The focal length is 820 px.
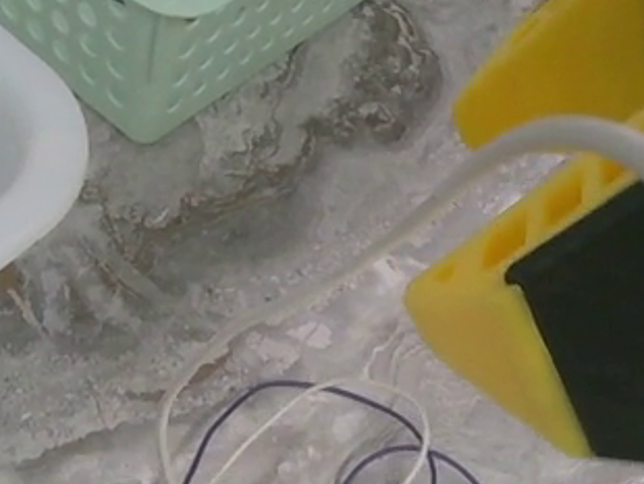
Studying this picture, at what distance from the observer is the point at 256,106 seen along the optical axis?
1.222 feet

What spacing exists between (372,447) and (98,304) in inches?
4.37

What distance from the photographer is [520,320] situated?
0.114m

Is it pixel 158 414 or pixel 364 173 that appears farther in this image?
pixel 364 173

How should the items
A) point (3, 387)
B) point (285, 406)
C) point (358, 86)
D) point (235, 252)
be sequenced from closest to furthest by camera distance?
1. point (3, 387)
2. point (285, 406)
3. point (235, 252)
4. point (358, 86)

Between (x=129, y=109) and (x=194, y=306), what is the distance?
8.2 centimetres

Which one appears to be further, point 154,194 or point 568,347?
point 154,194

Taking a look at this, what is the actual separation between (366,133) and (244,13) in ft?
0.282

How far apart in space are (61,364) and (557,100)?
183 mm

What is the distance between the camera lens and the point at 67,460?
10.33 inches

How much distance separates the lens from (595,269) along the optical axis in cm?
10.6

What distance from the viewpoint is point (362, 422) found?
0.296 meters

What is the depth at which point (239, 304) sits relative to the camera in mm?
312

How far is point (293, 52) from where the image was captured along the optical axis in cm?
40.0

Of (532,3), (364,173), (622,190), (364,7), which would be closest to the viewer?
(622,190)

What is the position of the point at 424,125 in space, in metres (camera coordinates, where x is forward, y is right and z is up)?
(0.395, 0.050, 0.056)

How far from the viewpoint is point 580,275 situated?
4.23 inches

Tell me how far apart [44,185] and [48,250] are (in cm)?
11.7

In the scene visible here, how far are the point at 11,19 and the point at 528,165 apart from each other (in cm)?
23.9

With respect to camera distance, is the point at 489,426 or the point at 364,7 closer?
the point at 489,426

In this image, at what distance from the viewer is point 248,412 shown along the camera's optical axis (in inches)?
11.30

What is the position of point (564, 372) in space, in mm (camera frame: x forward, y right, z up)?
(116, 35, -19)

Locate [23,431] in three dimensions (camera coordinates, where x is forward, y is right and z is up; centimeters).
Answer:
(26.4, -9.5, -6.1)
